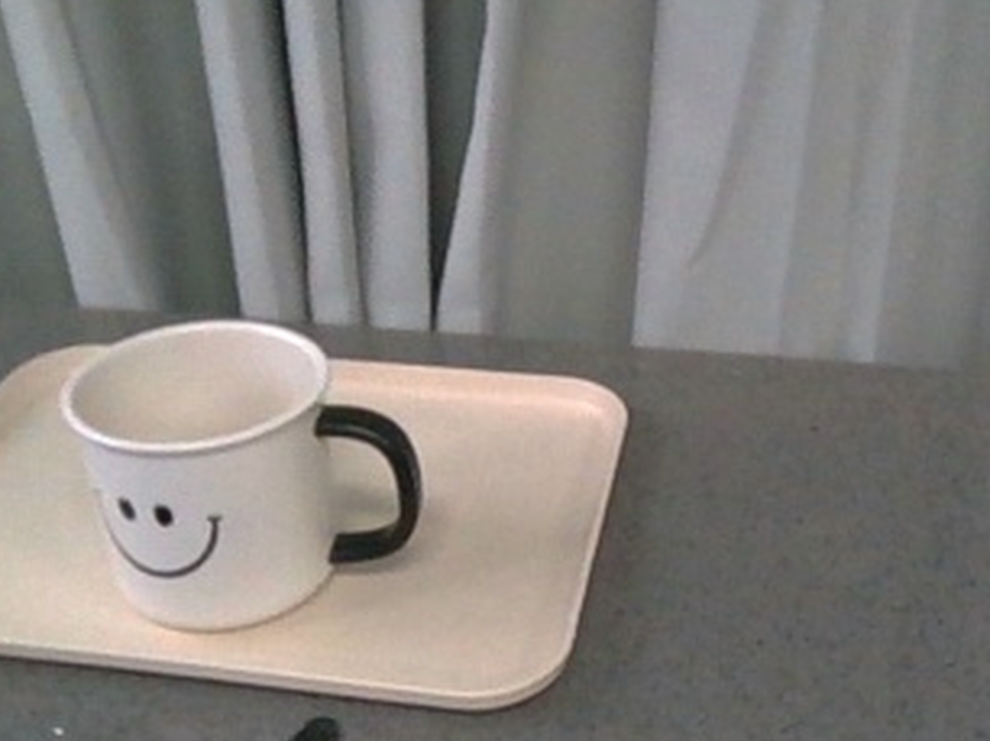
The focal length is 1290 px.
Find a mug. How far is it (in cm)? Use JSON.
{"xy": [176, 486], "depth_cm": 43.7}
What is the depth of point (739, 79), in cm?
57.0
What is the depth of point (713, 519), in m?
0.553
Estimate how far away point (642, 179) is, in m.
0.649
